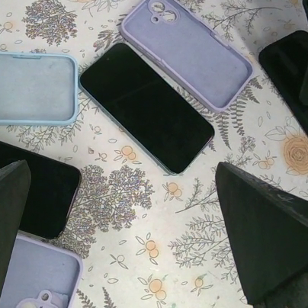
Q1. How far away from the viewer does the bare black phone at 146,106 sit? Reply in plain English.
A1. In this image, the depth of the bare black phone at 146,106 is roughly 13.6 inches.

